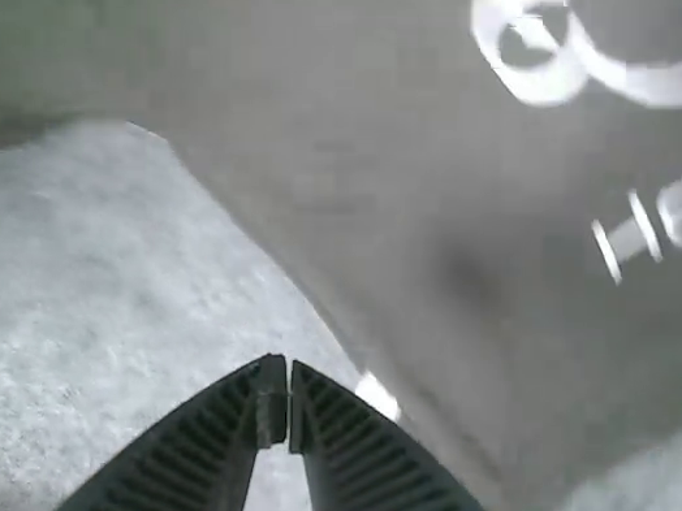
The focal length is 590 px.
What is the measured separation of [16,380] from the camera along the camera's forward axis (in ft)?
0.698

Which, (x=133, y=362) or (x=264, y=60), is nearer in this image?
(x=264, y=60)

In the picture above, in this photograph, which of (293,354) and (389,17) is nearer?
(389,17)

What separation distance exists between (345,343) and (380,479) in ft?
0.383

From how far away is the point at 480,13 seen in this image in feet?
0.565

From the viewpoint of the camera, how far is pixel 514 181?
19.0 centimetres

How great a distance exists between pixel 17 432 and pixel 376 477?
0.185m

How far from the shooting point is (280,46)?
0.571 ft

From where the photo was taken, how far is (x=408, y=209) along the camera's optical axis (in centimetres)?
19.3

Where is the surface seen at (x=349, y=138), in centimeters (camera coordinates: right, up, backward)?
(0.3, 3.6, -18.4)

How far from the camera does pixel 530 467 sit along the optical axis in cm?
23.2

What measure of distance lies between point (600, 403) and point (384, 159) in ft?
0.410

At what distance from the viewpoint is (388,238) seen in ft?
0.643

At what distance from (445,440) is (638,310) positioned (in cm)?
8.4

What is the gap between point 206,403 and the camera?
11.0cm

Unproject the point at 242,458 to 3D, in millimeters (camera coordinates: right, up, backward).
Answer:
(-18, -37, -105)

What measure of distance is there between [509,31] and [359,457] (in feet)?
0.433

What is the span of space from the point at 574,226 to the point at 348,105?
0.276ft

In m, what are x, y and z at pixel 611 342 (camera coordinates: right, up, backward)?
(0.097, -0.031, -0.212)

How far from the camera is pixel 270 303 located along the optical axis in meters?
0.204

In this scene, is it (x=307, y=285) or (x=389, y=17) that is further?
(x=307, y=285)
